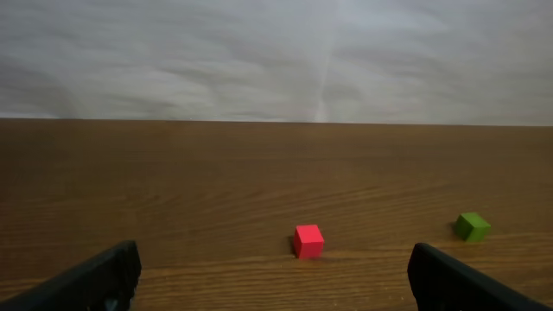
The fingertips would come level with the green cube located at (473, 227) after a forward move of 21.6 centimeters.
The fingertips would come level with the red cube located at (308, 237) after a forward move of 17.2 centimeters.
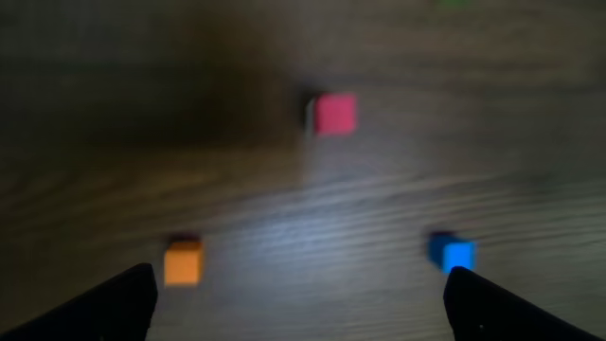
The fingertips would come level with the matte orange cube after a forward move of 11.8 centimeters.
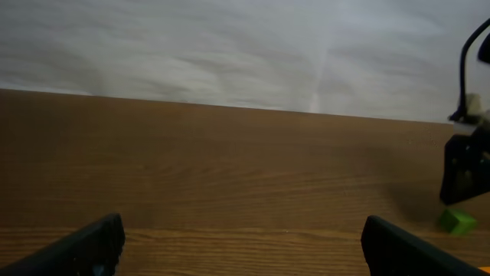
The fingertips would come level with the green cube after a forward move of 18.8 centimeters.
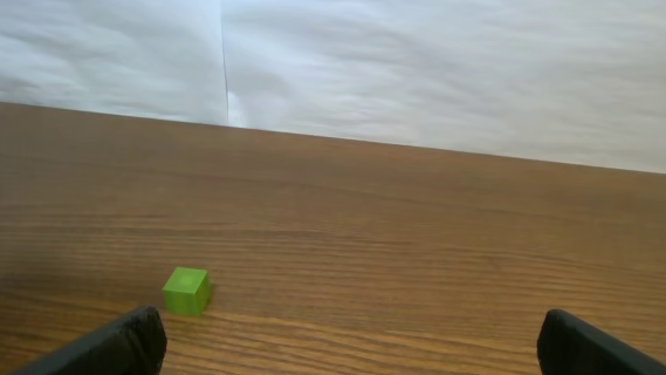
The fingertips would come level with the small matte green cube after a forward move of 14.1 centimeters.
